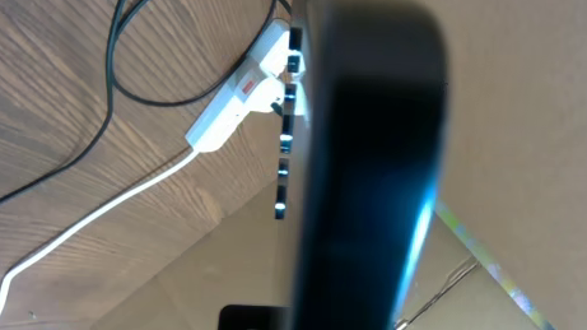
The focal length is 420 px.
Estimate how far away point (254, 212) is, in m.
0.983
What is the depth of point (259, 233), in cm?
97.3
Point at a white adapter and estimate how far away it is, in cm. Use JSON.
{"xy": [250, 89], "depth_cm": 49.8}
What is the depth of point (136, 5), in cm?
35.0
